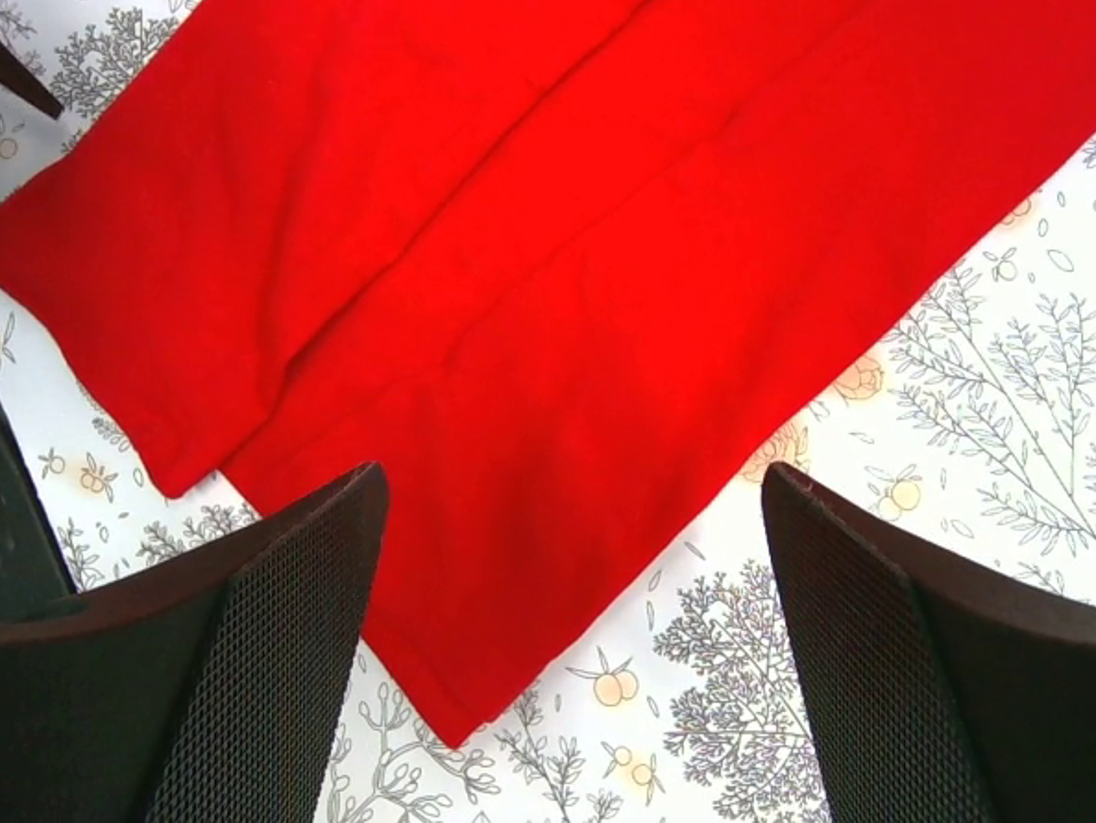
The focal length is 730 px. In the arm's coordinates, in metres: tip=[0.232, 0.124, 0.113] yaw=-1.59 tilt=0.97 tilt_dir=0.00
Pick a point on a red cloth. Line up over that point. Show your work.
Red cloth: pixel (555, 304)
Where the gripper would land: (584, 471)
Gap right in the picture ≈ -0.010 m
Gap up in the picture ≈ 0.058 m
Picture right, in the arm's axes = (cos(yaw), sin(yaw)) = (cos(-1.59), sin(-1.59)) = (-0.019, -1.000)
Picture up, in the arm's axes = (-sin(yaw), cos(yaw)) = (1.000, -0.019)
Move = gap right × picture right + gap up × picture up = -0.010 × (-0.019, -1.000) + 0.058 × (1.000, -0.019) = (0.058, 0.009) m
Target = tip + move = (0.232, 0.124) + (0.058, 0.009) = (0.290, 0.133) m
Distance to move = √(0.058² + 0.009²) = 0.059 m
Lined up to begin with (within 0.02 m)? 0.059 ≥ 0.02, so no
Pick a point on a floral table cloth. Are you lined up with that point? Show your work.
Floral table cloth: pixel (998, 426)
Where the gripper would land: (584, 471)
Gap right in the picture ≈ 0.142 m
Gap up in the picture ≈ 0.016 m
Picture right, in the arm's axes = (cos(yaw), sin(yaw)) = (cos(-1.59), sin(-1.59)) = (-0.019, -1.000)
Picture up, in the arm's axes = (-sin(yaw), cos(yaw)) = (1.000, -0.019)
Move = gap right × picture right + gap up × picture up = 0.142 × (-0.019, -1.000) + 0.016 × (1.000, -0.019) = (0.013, -0.142) m
Target = tip + move = (0.232, 0.124) + (0.013, -0.142) = (0.245, -0.018) m
Distance to move = √(0.013² + (-0.142)²) = 0.143 m
Lined up (within 0.02 m)? 0.143 ≥ 0.02, so no
